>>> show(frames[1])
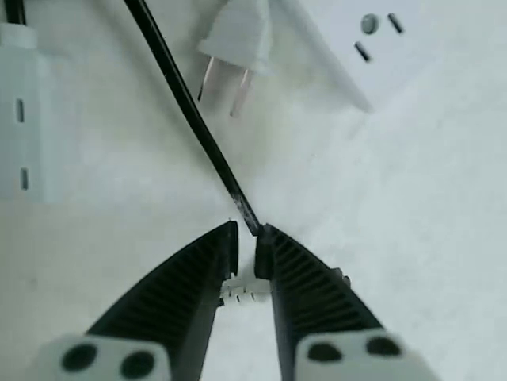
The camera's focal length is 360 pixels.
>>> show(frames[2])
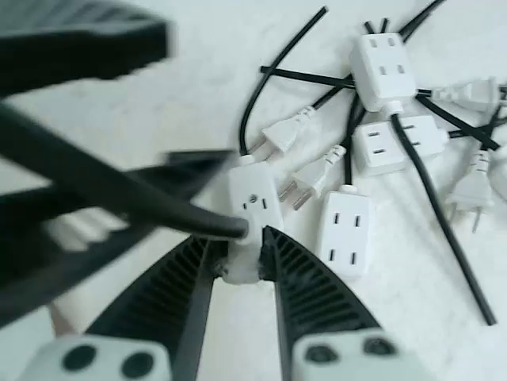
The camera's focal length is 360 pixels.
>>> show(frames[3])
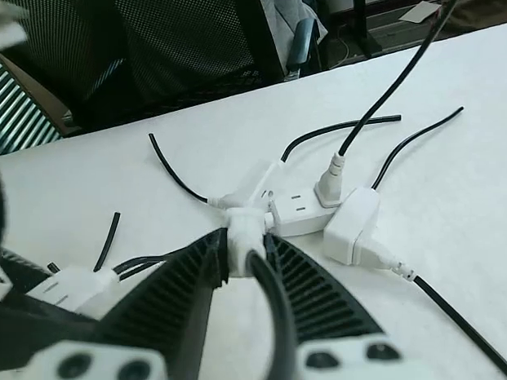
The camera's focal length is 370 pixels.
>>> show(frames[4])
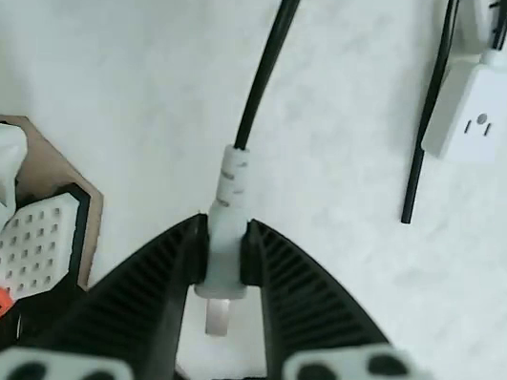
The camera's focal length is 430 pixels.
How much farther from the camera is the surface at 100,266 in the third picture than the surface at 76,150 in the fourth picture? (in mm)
59 mm
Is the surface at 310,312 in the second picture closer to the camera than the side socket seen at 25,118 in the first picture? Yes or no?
Yes
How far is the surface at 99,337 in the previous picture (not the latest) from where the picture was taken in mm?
82 mm
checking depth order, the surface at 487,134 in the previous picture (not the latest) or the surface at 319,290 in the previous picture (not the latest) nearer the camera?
The surface at 319,290 in the previous picture (not the latest)
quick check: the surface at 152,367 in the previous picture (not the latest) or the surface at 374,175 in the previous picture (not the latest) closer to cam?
The surface at 152,367 in the previous picture (not the latest)
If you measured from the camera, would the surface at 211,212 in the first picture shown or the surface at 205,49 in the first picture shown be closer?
The surface at 205,49 in the first picture shown
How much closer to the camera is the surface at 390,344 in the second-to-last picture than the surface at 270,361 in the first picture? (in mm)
95 mm
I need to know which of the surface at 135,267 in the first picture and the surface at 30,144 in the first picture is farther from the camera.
The surface at 135,267 in the first picture
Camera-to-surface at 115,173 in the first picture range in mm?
142 mm
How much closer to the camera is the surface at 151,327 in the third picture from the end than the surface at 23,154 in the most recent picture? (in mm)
154 mm
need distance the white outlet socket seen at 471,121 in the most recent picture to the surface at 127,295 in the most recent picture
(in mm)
194 mm
